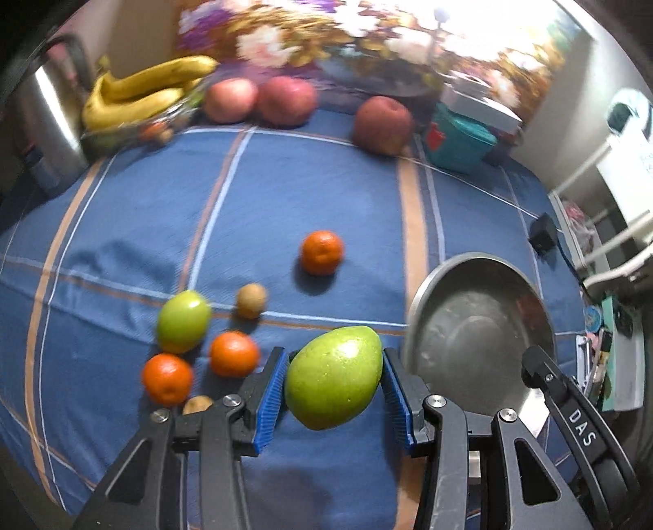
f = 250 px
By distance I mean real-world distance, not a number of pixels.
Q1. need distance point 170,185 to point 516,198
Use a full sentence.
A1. In the real scene, point 170,185 and point 516,198 are separated by 531 millimeters, point to point.

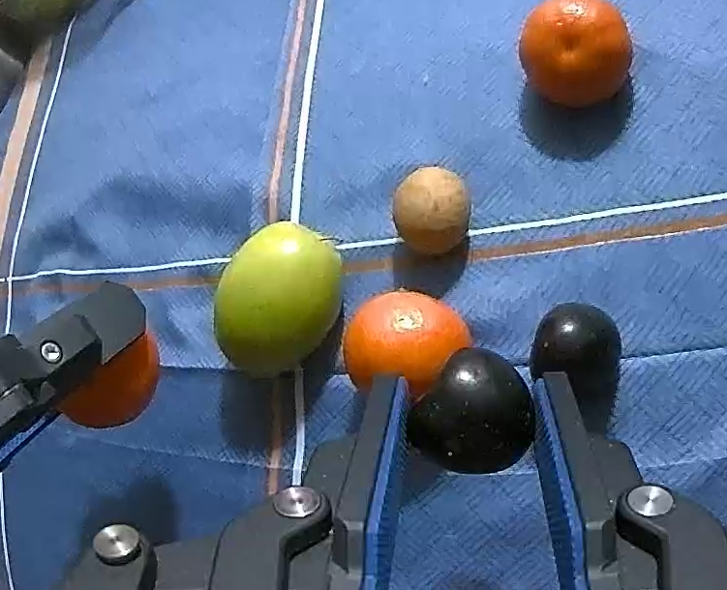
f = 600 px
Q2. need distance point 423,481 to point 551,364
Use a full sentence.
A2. In the real scene, point 423,481 and point 551,364 are separated by 59 millimeters, point to point.

